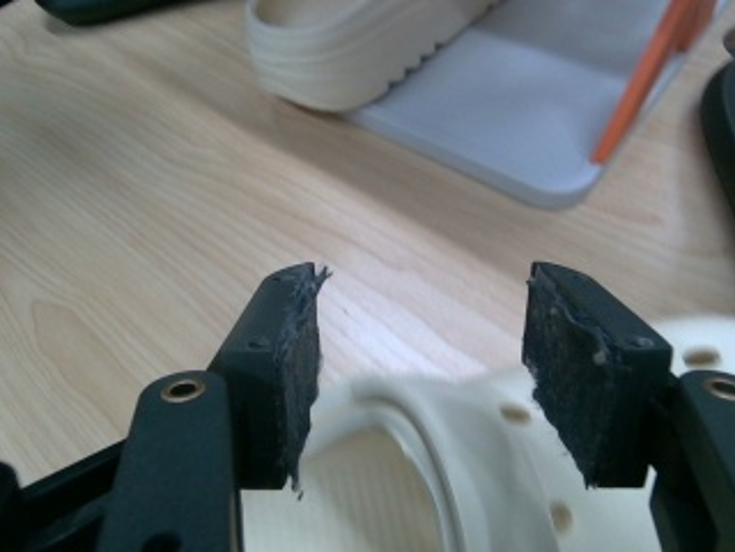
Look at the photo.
* **pixel 86,431 z distance from camera (centimetres):** 22
* **pixel 304,178 camera depth (centimetres):** 29
* **pixel 543,530 compared to pixel 731,405, nearer:** pixel 731,405
* **pixel 26,449 distance from lens (centimetres):** 22
* **line length pixel 288,263 to pixel 304,178 (centimetres):** 6
* **pixel 731,405–pixel 543,530 distance (centimetres):** 6
* **pixel 288,263 camera range (centimetres):** 26
* **Euclidean distance pixel 136,40 to pixel 86,431 (centimetres):** 31
